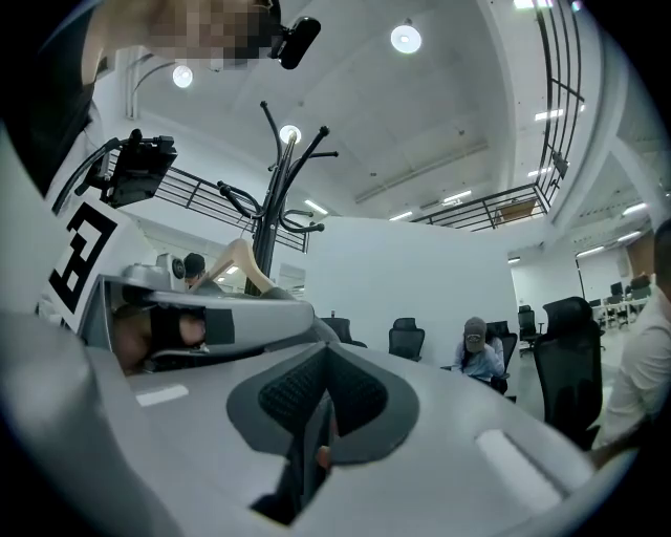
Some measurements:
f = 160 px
Camera-to-coat rack at (275, 189) range?
1: 0.7 feet
2: 1.3 feet
Answer: 2
Which sits further from the lens, pixel (202, 324) or pixel (297, 260)?
1: pixel (297, 260)
2: pixel (202, 324)
Answer: 1
Tell me the distance from the viewpoint to pixel (460, 156).
1: 11.5 feet
2: 22.7 feet
Answer: 1
From this vantage point, how far off is pixel (450, 218)?
1: 6.3 feet
2: 11.4 feet
Answer: 2
the depth at pixel (435, 154)?
1: 24.2 feet
2: 12.5 feet
Answer: 2
